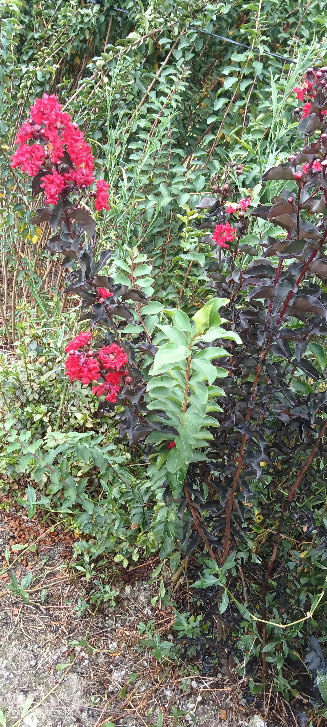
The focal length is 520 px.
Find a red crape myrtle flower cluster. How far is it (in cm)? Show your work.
Position in the image: (56, 151)
Edges: (31, 106), (97, 209)
Span in the image = √((97 - 31)² + (209 - 106)²) = 122 px
Actual span ≈ 17.0 cm
Distance = focal length · actual span / span in the image = 520 · 17.0 / 122 = 72.5 cm
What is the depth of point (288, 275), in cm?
70.5
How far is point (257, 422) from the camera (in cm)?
81.1
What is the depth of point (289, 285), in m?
0.700
